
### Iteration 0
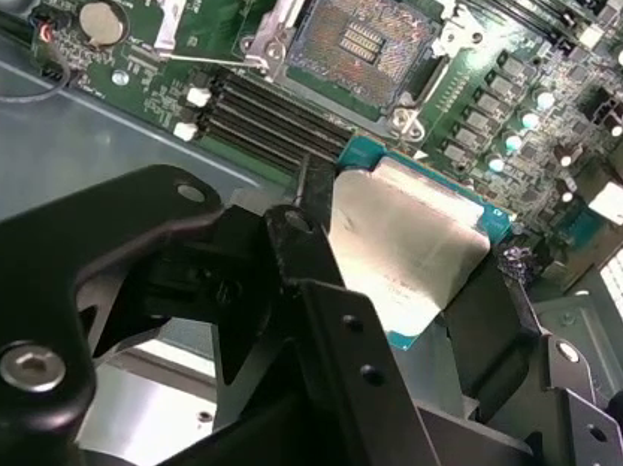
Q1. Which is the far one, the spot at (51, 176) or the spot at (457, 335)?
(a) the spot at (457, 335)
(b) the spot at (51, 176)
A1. b

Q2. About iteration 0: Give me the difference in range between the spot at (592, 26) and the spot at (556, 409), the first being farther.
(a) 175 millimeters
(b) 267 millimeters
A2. a

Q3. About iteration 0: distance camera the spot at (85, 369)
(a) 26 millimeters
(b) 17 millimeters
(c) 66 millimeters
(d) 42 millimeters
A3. c


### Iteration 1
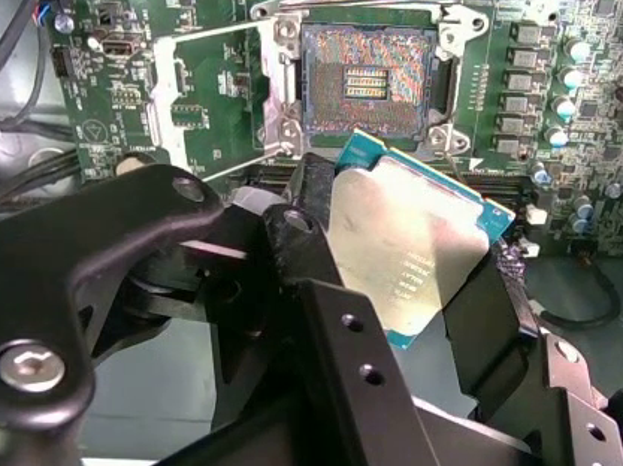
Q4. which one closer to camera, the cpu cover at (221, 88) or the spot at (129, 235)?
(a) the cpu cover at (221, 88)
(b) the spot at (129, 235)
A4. b

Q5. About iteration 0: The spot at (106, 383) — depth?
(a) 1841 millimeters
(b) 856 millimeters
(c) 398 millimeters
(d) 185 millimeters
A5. c

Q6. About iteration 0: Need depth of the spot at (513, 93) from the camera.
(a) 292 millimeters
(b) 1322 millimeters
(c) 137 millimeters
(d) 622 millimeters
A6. a

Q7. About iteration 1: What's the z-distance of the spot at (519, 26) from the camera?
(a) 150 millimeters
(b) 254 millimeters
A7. b

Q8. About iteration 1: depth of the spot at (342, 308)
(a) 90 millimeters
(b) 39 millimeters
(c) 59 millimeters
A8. a

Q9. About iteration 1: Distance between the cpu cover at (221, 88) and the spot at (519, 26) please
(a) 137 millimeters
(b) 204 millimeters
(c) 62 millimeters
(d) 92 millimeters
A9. a

